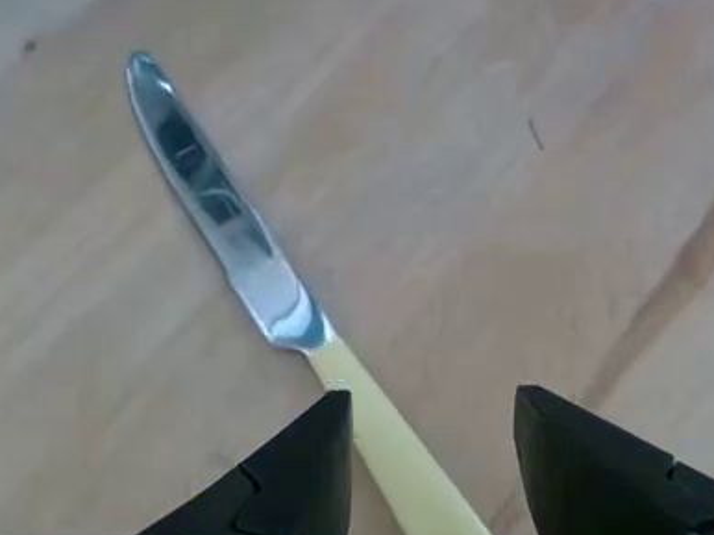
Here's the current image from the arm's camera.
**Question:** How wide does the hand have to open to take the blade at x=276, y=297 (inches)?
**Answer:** 0.6

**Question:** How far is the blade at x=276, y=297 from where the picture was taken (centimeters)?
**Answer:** 16.4

